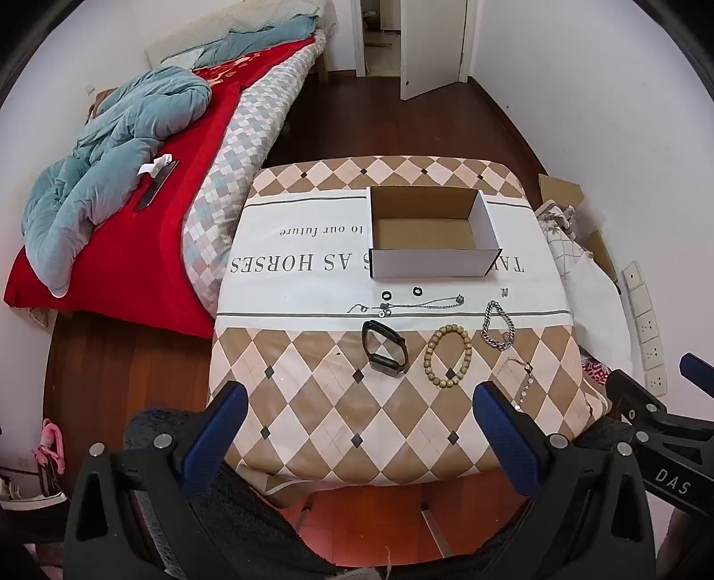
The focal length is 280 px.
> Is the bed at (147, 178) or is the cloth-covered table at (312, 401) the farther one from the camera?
bed
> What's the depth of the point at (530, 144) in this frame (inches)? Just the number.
43.5
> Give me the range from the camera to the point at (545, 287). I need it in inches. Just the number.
15.0
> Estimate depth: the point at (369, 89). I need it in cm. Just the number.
157.6
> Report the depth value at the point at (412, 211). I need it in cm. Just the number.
43.0
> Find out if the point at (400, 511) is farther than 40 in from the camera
No
